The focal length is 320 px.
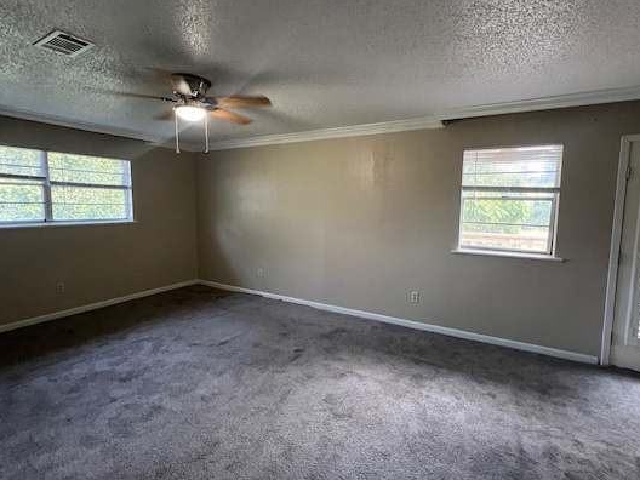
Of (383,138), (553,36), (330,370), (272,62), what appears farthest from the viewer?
(383,138)

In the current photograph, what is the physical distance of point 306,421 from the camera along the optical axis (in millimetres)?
2203

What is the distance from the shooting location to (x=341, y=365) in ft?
9.59

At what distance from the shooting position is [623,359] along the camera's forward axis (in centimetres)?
269

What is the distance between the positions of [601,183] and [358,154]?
246 centimetres

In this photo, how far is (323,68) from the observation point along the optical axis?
2.21 metres

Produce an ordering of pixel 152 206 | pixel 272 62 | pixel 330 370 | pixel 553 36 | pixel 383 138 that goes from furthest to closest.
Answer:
pixel 152 206
pixel 383 138
pixel 330 370
pixel 272 62
pixel 553 36

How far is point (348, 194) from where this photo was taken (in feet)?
13.3

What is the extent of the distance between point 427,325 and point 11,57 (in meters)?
4.15

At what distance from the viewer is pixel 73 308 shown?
439cm

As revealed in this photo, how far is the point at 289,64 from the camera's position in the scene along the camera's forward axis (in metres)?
2.17

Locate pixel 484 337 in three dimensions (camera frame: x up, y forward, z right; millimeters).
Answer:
(-1024, 3299, 1747)

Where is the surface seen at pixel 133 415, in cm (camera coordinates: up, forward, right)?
(-118, 234, -124)

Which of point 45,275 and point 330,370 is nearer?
point 330,370

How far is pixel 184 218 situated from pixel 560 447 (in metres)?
5.46

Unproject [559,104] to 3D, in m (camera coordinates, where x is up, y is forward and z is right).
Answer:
(1.20, 2.64, 2.13)

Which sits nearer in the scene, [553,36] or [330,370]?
[553,36]

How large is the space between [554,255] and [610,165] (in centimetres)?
90

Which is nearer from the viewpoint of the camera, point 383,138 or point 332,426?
point 332,426

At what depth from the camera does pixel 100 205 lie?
180 inches

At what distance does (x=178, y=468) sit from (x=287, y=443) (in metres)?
0.59

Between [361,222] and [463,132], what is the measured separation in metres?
1.54

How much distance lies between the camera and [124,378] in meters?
2.81
